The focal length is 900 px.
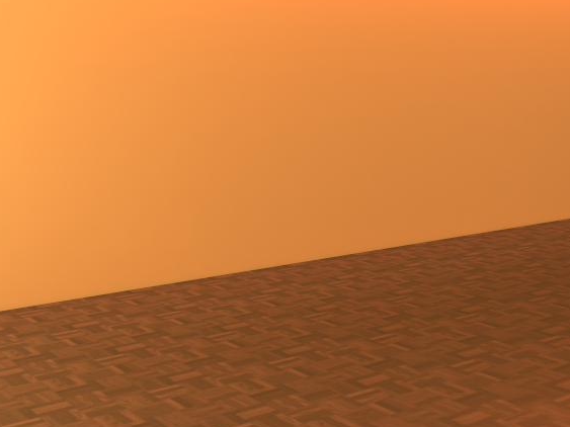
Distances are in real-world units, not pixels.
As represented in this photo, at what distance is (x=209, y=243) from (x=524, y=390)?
2.09m

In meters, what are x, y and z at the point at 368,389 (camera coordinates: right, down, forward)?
(0.25, 0.52, 2.69)

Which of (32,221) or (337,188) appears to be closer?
(32,221)

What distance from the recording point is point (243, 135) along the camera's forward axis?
174 inches

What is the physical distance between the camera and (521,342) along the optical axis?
3.09 m

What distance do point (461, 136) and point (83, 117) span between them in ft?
7.48

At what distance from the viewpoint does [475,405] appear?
2514 mm

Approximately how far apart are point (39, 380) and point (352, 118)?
94.1 inches

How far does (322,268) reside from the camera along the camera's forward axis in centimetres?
449

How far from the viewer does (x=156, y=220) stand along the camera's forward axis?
421 centimetres

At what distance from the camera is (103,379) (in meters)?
2.90

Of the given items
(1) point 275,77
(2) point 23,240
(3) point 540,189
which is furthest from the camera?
(3) point 540,189

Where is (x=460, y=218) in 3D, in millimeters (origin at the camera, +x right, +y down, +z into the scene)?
(1039, 29, 5278)

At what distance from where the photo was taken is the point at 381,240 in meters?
4.96

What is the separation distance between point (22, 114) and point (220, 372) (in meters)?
1.57

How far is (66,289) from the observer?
402cm

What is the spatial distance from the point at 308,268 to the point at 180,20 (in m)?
1.36

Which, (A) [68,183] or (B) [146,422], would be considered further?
(A) [68,183]

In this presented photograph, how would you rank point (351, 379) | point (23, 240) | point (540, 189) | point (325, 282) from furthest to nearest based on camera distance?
point (540, 189)
point (325, 282)
point (23, 240)
point (351, 379)

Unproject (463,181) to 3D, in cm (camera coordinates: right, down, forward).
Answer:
(106, -19, 526)

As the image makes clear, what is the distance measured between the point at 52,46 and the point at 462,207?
2.57m

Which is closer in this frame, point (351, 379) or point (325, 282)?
point (351, 379)

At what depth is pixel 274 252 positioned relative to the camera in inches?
181
